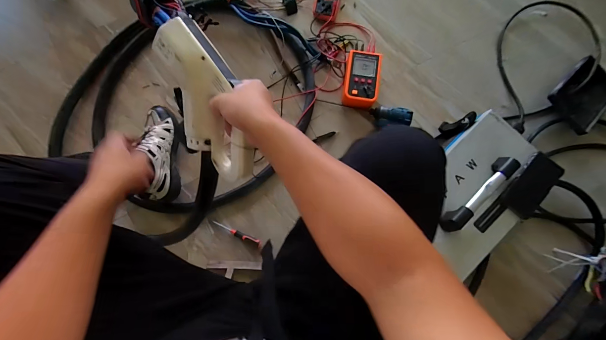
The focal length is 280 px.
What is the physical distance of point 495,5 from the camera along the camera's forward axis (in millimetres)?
972

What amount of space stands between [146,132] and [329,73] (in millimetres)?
587

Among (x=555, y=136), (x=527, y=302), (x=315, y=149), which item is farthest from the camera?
(x=555, y=136)

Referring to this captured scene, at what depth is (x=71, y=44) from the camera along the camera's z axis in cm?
95.1

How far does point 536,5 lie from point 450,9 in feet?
1.041

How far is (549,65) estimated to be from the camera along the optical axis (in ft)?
2.925

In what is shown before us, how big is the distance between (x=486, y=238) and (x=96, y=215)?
79.5cm

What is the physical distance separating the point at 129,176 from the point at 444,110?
903 mm

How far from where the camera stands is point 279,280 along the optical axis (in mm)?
386

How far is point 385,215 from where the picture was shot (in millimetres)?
258

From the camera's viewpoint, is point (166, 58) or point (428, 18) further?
point (428, 18)

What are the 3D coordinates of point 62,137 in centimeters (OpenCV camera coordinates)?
(-74.8, -10.2, 86.6)

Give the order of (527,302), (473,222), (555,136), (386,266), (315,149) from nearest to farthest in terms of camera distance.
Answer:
1. (386,266)
2. (315,149)
3. (473,222)
4. (527,302)
5. (555,136)

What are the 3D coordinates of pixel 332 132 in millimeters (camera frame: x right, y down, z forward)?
(95, -119, 885)

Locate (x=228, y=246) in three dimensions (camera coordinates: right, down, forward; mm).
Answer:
(-220, 228, 823)

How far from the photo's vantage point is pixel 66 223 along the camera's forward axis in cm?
29.9

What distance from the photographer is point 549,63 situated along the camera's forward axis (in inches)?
34.99

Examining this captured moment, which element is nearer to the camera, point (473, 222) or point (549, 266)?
point (473, 222)

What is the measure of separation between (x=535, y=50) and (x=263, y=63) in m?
0.892

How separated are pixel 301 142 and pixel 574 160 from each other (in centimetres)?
104.9

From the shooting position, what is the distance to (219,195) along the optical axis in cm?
82.7

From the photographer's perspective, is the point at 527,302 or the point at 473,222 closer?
the point at 473,222

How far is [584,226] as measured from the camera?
861 mm
